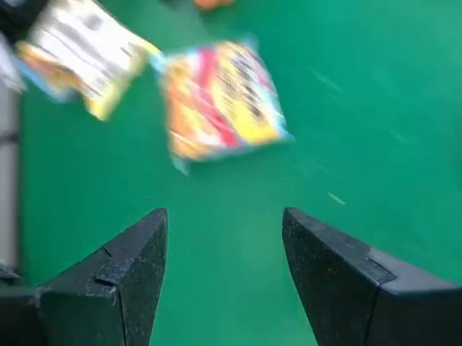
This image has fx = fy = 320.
Discarding the one that sits higher in the picture, which of the yellow Maruchan noodle packet seen at (82, 54) or the pale multicoloured Maruchan packet seen at (225, 120) is kept? the pale multicoloured Maruchan packet
Which side edge of the image is the yellow Maruchan noodle packet seen at (82, 54) not close to, left or right? right
Does the yellow Maruchan noodle packet seen at (82, 54) appear somewhere other than right of the photo's centre? yes
